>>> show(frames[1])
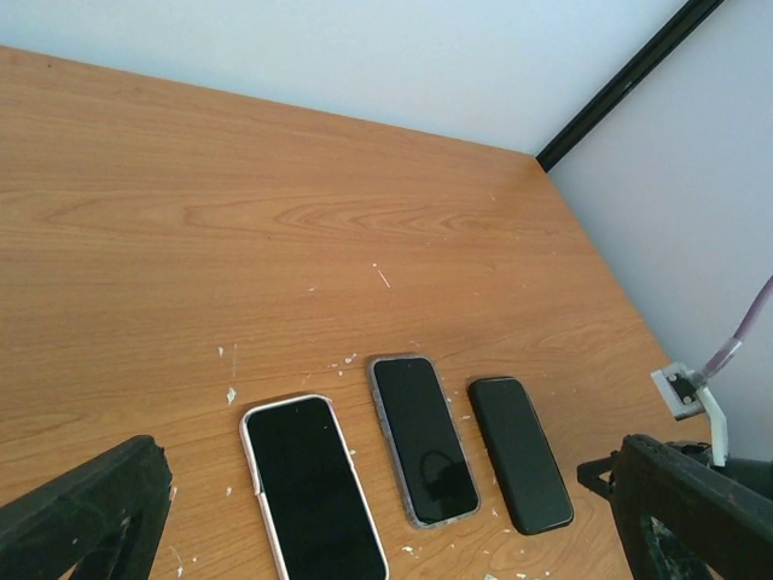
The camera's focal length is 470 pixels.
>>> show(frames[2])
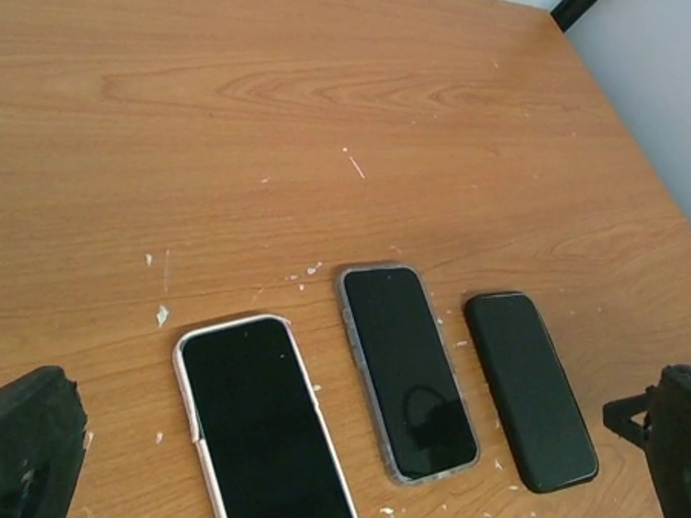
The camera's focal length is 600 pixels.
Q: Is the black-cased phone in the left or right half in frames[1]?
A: right
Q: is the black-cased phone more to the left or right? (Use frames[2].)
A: right
